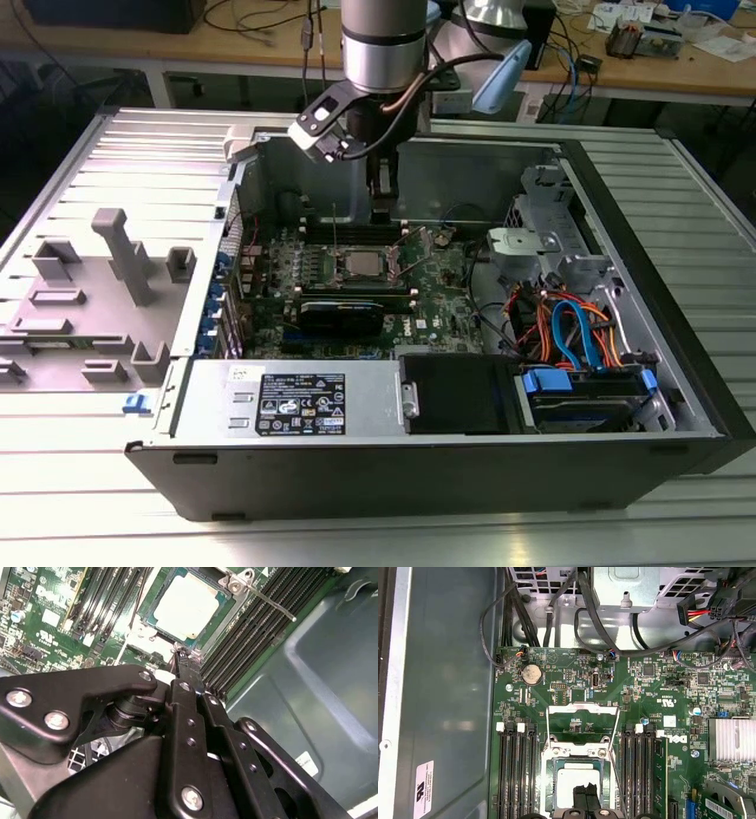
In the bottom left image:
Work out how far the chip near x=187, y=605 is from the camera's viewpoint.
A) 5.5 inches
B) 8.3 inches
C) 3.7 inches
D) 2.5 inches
B
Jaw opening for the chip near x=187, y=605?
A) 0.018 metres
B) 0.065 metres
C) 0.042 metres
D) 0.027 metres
C
